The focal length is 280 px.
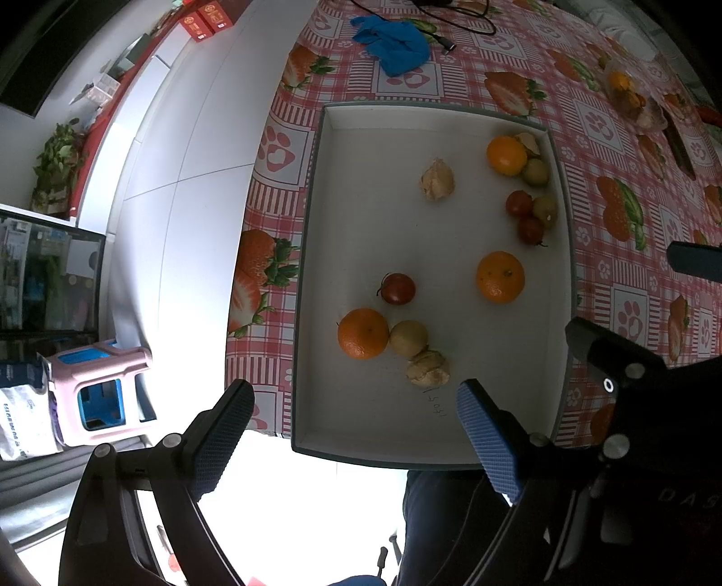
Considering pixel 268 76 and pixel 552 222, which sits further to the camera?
pixel 268 76

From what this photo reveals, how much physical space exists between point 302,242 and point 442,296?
11.0cm

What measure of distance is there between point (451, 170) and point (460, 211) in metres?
0.035

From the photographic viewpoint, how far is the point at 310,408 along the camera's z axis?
8.34 inches

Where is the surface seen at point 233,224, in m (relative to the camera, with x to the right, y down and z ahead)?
(-0.400, -0.277, 0.831)

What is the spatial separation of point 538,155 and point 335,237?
20.0 centimetres

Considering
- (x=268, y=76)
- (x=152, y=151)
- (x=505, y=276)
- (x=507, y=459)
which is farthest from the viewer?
(x=152, y=151)

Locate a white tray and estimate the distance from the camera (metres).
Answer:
(361, 405), 0.210 metres

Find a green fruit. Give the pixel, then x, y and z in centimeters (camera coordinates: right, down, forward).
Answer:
(408, 338), at (3.7, 2.1, 18.5)

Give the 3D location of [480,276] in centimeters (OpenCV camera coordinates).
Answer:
(8.9, -2.2, 18.1)

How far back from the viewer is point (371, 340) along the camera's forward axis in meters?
0.182

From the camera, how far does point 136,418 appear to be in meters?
0.785

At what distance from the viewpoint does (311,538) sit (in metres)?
0.840

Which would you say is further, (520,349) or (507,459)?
(520,349)

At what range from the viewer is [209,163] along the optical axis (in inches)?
33.75

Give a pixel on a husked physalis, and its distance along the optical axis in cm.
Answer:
[428, 368], 17.9 cm

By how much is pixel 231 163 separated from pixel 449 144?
913mm

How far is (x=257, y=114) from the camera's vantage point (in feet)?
2.739

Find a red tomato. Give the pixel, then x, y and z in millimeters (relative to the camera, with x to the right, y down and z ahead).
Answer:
(397, 288), at (30, -13, 191)

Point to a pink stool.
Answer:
(97, 392)

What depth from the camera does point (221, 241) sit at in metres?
0.836

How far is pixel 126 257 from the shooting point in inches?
35.95
